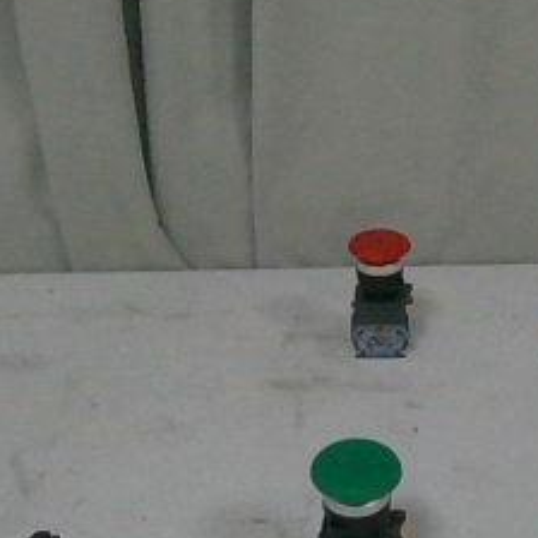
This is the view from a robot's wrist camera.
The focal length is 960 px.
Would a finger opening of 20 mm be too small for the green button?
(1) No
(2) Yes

2

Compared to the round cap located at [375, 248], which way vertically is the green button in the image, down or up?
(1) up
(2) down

2

